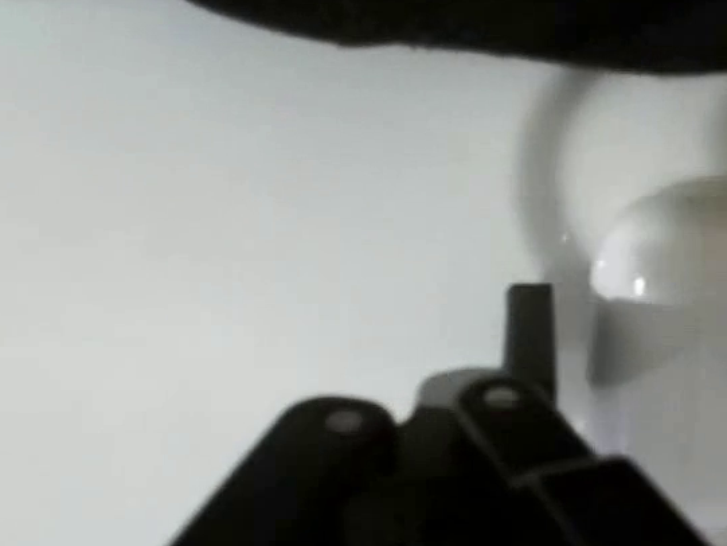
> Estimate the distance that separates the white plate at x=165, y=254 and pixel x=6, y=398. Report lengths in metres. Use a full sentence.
distance from the white plate at x=165, y=254 to pixel x=6, y=398 is roughly 0.034 m
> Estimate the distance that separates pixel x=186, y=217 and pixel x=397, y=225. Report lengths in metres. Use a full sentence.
distance from pixel x=186, y=217 to pixel x=397, y=225 is roughly 0.034 m
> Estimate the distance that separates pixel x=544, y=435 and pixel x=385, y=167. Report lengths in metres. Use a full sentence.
distance from pixel x=544, y=435 to pixel x=385, y=167 is roughly 0.068 m
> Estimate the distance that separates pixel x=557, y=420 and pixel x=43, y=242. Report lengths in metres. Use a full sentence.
distance from pixel x=557, y=420 to pixel x=43, y=242 is roughly 0.091 m
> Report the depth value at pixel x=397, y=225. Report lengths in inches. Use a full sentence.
Pixel x=397, y=225 sits 6.7 in from the camera.
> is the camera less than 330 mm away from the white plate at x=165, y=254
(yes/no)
yes
